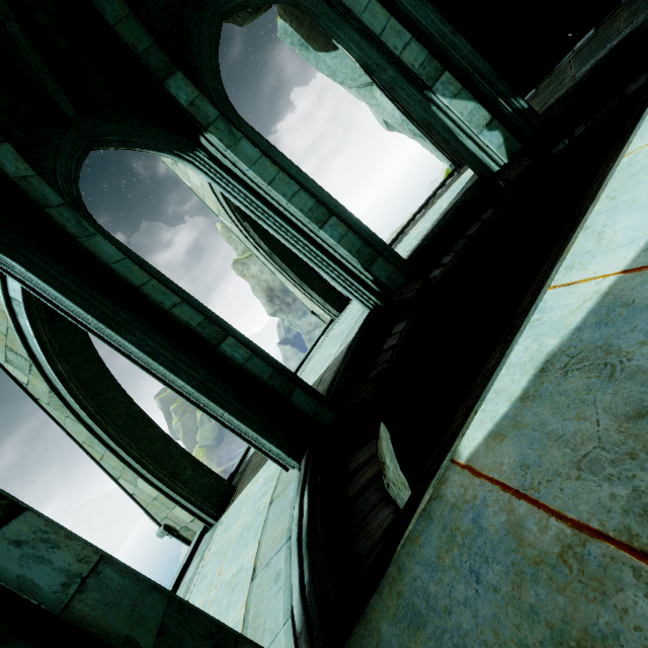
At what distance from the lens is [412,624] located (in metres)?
1.76

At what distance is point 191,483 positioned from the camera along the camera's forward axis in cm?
605

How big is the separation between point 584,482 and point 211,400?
375 centimetres

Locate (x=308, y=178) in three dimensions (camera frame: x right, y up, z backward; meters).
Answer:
(-0.31, 2.89, -6.45)

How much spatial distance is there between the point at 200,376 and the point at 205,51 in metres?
5.86

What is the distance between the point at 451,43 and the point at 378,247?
11.8ft

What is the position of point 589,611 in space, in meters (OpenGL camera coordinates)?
(1.00, -1.08, -1.22)

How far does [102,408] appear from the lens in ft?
17.8

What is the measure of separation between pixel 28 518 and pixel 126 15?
6766 mm

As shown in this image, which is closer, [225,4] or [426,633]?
[426,633]

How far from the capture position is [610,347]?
1866 millimetres

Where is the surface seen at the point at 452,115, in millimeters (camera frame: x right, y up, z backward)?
(2375, 3858, -6008)

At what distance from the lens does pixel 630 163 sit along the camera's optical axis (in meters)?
2.87

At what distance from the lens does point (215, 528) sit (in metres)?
5.92

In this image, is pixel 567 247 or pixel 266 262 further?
pixel 266 262

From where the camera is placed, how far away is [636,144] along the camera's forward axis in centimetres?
299

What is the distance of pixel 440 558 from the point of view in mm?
1874

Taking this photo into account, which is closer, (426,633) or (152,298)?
(426,633)

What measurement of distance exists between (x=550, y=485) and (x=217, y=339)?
381cm

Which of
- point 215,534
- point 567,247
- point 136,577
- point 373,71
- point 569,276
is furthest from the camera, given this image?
point 373,71

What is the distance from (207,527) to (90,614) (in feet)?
19.6

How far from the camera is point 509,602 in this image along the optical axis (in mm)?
1453

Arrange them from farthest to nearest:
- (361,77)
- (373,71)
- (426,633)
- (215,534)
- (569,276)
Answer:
1. (361,77)
2. (373,71)
3. (215,534)
4. (569,276)
5. (426,633)
